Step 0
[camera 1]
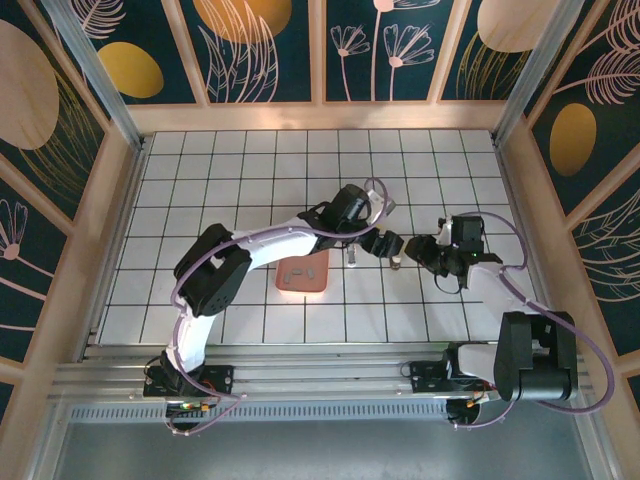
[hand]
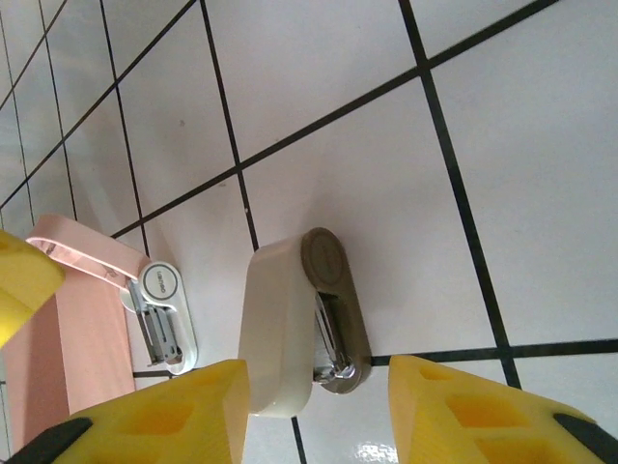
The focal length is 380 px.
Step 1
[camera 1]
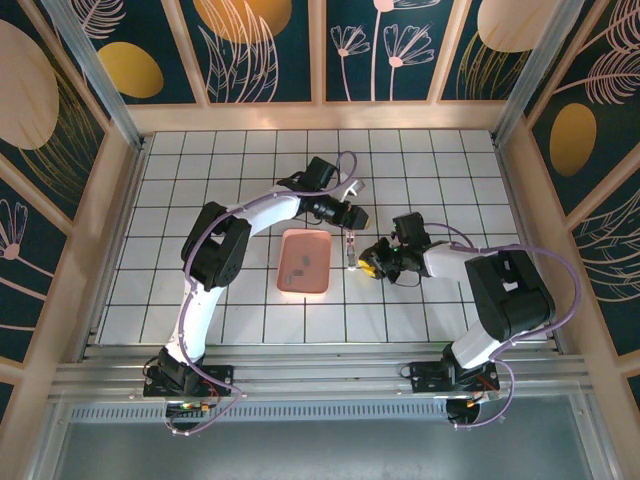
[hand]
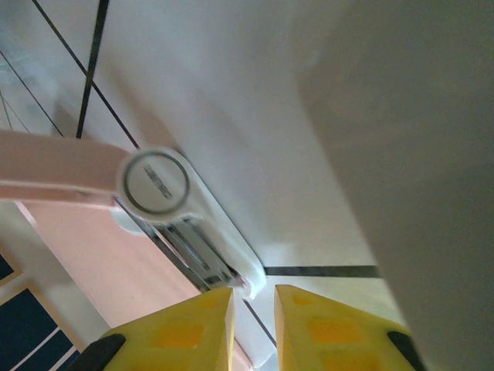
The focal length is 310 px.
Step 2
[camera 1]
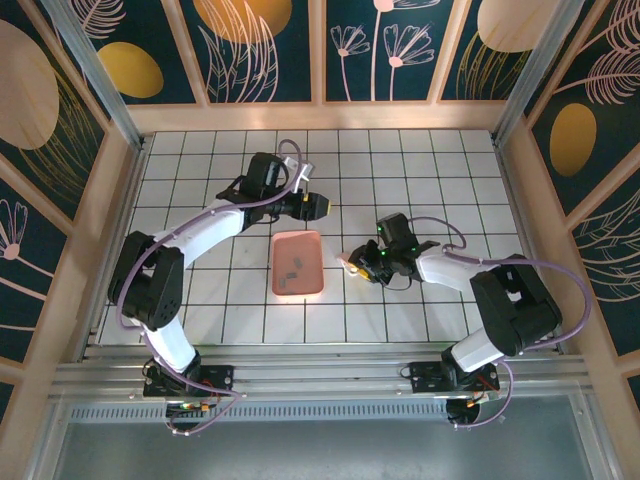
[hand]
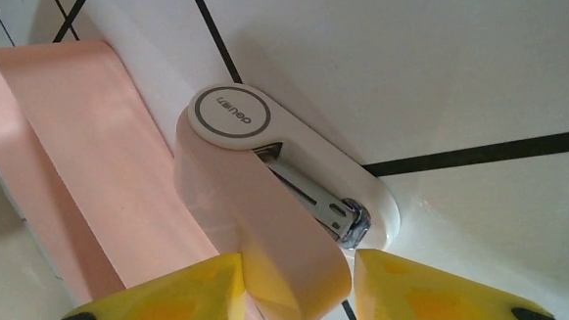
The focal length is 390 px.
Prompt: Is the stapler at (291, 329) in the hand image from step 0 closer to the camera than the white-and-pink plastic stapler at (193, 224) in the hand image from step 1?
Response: No

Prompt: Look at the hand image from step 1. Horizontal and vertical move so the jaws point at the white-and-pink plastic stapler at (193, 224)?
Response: 2.1 cm to the left, 1.4 cm up

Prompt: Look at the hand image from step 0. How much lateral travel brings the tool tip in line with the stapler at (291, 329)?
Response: 0.8 cm to the left

